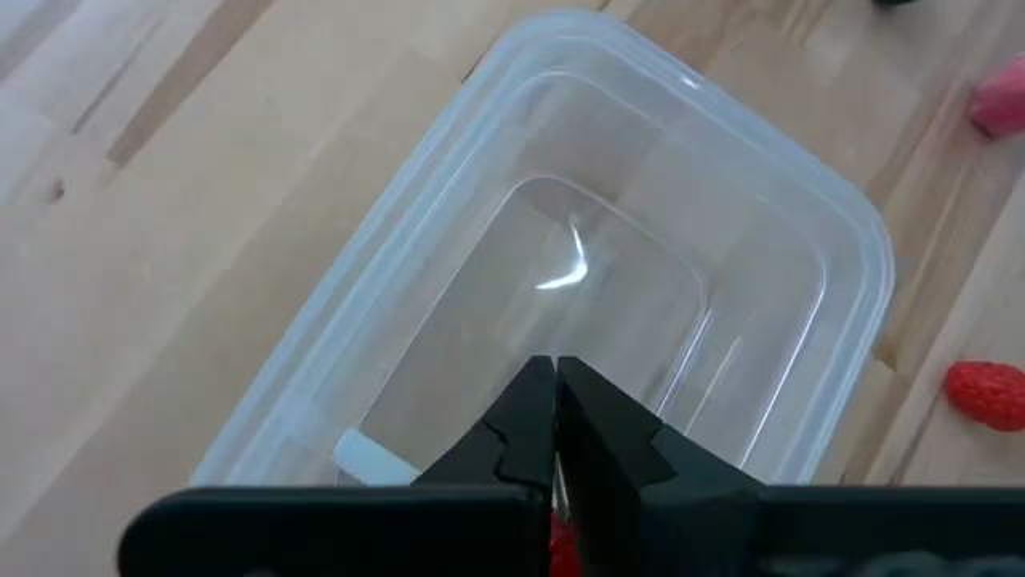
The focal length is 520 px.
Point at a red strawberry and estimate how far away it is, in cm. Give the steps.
Position in the image: (984, 385)
Opposite edges: (984, 363), (984, 422)
Apparent size = 422 - 363 = 59 px
Actual size ≈ 2.2 cm
Distance = focal length * actual size / apparent size = 520 * 2.2 / 59 = 19.4 cm
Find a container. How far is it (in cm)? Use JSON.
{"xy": [606, 225], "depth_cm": 18.4}
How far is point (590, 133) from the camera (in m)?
0.187
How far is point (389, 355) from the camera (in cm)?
16.8
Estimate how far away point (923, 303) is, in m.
0.203
